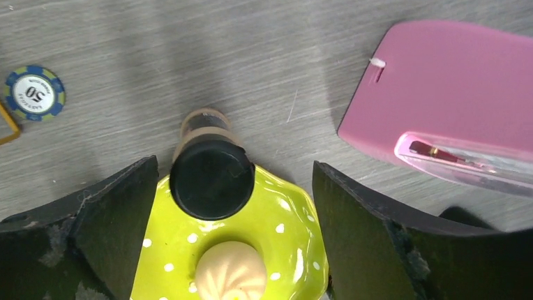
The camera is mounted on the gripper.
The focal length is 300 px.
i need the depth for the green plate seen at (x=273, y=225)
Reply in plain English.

The green plate seen at (x=273, y=225) sits 10.3 in from the camera.

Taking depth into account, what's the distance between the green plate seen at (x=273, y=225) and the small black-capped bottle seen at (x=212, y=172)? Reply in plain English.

Taking depth into account, the green plate seen at (x=273, y=225) and the small black-capped bottle seen at (x=212, y=172) are 5.6 in apart.

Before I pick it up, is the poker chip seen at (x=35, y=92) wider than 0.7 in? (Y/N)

Y

